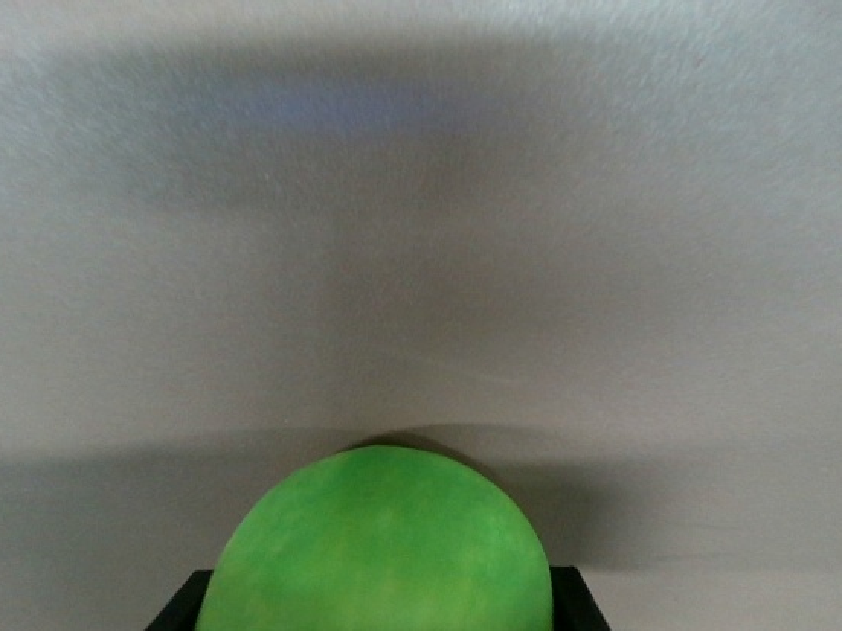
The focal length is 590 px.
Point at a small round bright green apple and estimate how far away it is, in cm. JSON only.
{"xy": [379, 601], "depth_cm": 10.4}
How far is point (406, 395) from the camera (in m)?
0.14
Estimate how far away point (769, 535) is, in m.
0.15
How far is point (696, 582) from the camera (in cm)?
16.0
